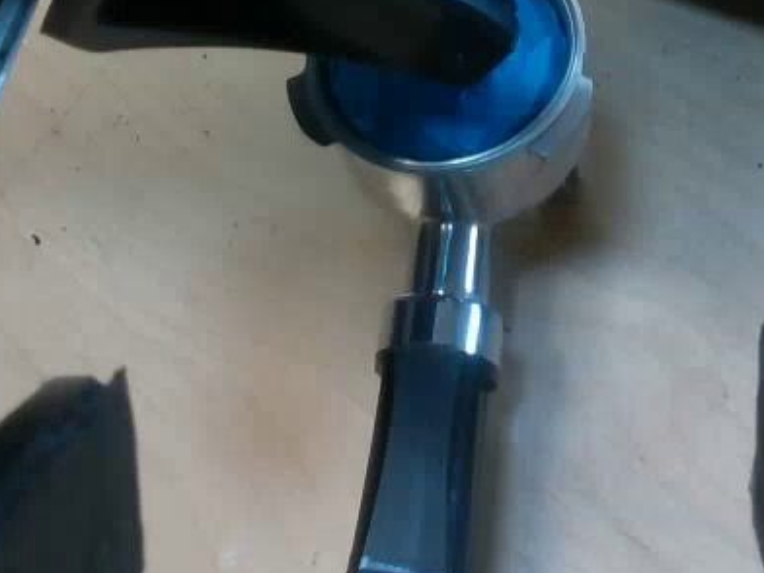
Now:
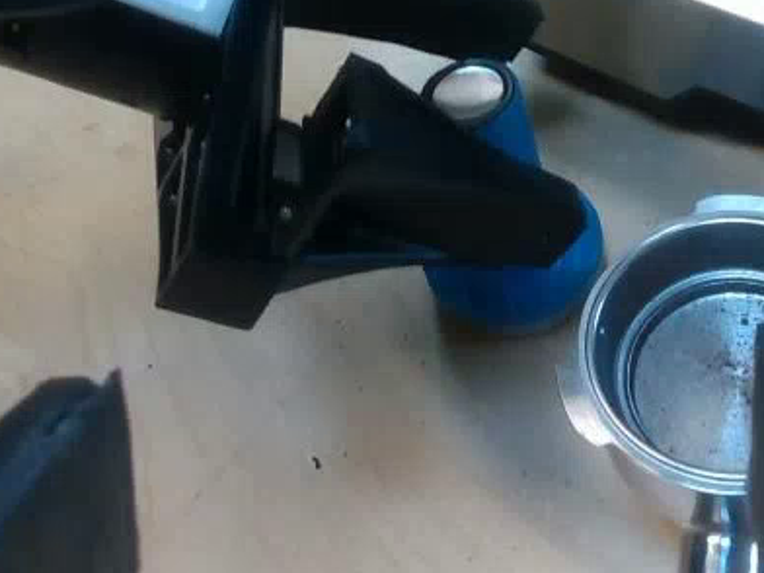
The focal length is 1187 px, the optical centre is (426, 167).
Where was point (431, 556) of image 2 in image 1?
[149, 307]
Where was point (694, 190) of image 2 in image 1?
out of view
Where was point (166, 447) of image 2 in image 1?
out of view
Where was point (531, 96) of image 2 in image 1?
out of view
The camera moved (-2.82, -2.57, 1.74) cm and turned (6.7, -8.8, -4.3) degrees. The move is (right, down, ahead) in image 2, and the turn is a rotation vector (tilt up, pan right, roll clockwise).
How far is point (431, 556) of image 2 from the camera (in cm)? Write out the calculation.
Same point in image 1: (149, 307)
Lens distortion: small
Corrected for the turn = (149, 307) rotated by (-6.7, 8.8, 4.3) degrees = (318, 431)
Disparity in y = 431 - 556 = -125 px
Pixels from centre = 431 - 167 = 264 px
Depth = (focal length · move down - pixels from centre · move ahead) / disparity = (1187 · (-2.57) - 264 · 1.74) / (-125) = (-3050.59 - 459.36) / (-125) = -3509.95 / (-125) = 28.1 cm
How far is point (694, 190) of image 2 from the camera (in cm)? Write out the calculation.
Same point in image 1: out of view, so can't triangulate
Depth by eye ≈ 34.0 cm
